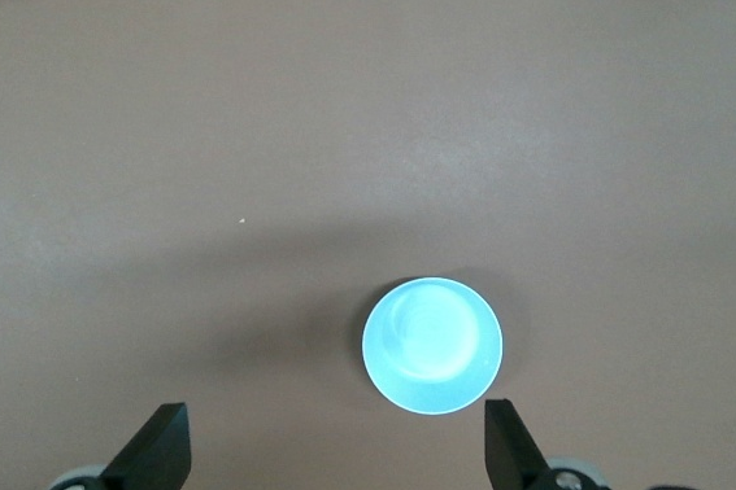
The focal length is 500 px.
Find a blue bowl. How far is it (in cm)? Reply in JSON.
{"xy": [432, 344], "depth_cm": 47.0}
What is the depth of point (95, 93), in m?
0.473
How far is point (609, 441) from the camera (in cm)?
47.1
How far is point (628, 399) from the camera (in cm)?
46.8
